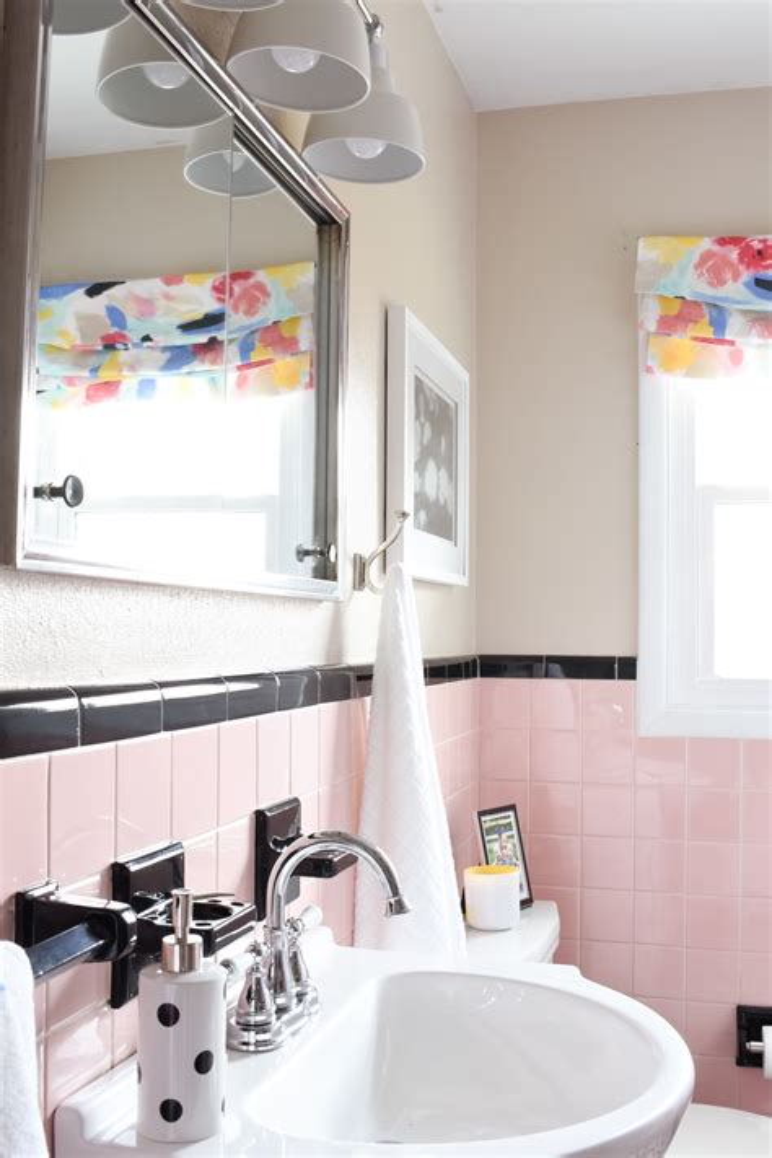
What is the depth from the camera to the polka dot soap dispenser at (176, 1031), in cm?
95.8
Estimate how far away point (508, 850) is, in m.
2.576
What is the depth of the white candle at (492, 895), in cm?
235.7
